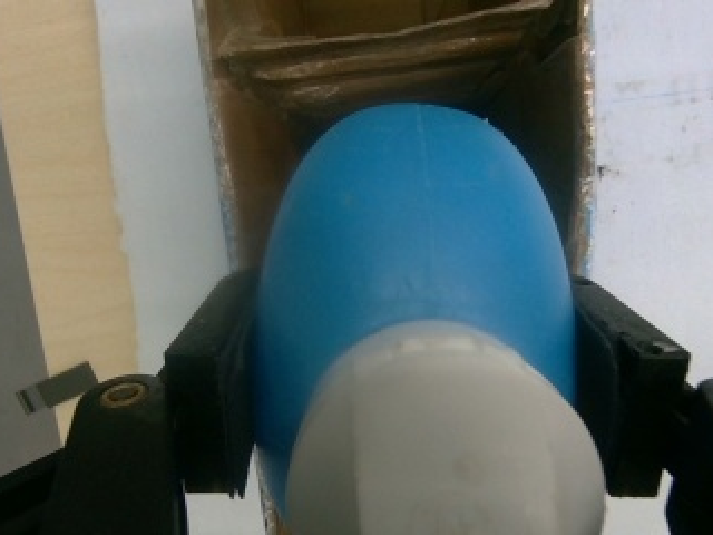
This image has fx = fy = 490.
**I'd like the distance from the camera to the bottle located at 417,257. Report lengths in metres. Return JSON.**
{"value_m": 0.076}

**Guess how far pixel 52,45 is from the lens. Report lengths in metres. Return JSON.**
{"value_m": 0.324}

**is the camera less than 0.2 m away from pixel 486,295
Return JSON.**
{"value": true}

